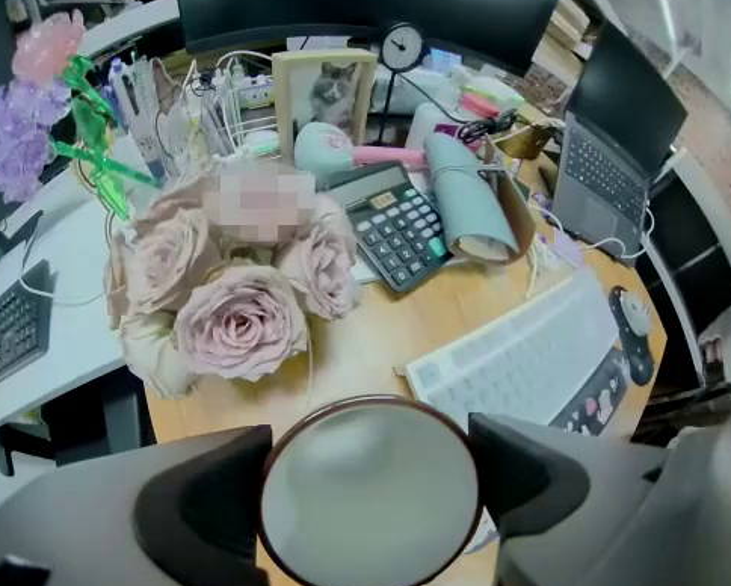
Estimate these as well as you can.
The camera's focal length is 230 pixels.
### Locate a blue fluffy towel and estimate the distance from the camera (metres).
I'd need a view that shows the blue fluffy towel, and this one doesn't.

